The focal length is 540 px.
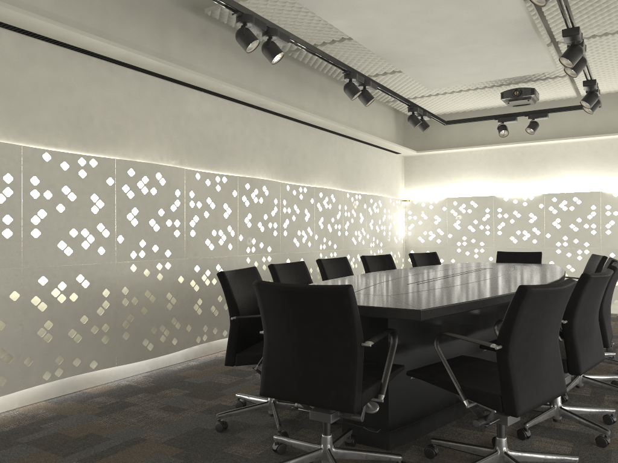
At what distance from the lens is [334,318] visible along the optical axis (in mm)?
1863

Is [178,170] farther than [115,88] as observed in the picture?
Yes

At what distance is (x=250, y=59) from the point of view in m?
4.60

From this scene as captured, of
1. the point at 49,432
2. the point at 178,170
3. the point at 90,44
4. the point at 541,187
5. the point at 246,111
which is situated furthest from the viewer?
the point at 541,187

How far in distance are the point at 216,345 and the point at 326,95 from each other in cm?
293

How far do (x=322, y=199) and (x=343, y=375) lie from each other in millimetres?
3711

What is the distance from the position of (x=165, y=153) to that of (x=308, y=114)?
5.16ft

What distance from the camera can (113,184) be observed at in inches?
131

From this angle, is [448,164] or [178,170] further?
[448,164]

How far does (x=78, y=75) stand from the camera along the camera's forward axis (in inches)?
126

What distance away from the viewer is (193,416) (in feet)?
8.97

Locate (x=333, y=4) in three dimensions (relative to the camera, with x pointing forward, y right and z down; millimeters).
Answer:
(2849, 130, -1210)

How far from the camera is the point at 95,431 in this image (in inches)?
99.3

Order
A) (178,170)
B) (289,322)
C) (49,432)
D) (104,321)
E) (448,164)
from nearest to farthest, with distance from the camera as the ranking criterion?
(289,322) < (49,432) < (104,321) < (178,170) < (448,164)

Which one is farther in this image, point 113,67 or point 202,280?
point 202,280

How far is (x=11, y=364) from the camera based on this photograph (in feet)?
9.14

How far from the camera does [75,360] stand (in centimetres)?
318

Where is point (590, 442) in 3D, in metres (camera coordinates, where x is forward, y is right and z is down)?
(2.36, 1.24, 0.93)

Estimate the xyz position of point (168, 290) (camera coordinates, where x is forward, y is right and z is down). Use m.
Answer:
(3.72, -0.98, 0.41)

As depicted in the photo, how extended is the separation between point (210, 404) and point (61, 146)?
5.59ft

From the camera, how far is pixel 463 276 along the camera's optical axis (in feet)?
11.2

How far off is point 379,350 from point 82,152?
2142 millimetres

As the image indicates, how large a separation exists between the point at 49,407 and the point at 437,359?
81.2 inches
